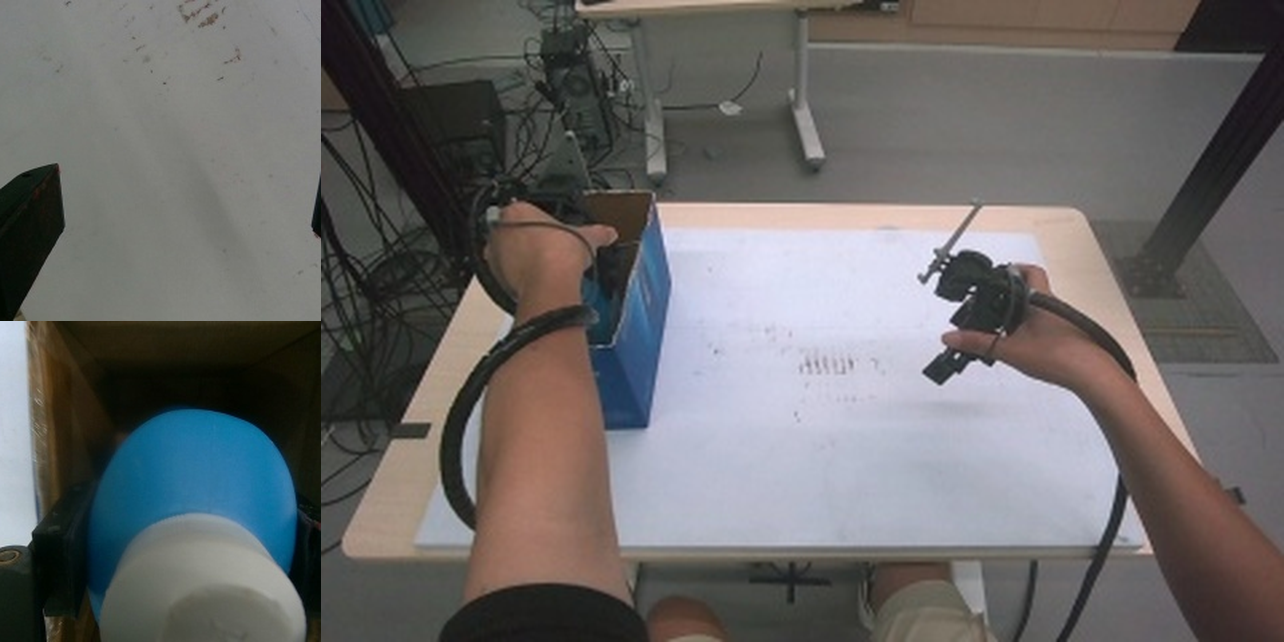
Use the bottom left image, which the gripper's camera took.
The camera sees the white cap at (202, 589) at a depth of 4.9 centimetres.
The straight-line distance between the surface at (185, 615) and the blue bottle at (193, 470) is 3.5 centimetres.
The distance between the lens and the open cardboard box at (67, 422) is 10.2 centimetres.
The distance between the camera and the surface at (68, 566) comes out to 7.0 centimetres.
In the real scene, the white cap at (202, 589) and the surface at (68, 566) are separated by 3.6 centimetres, point to point.
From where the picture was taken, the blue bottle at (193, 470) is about 7.2 centimetres away.
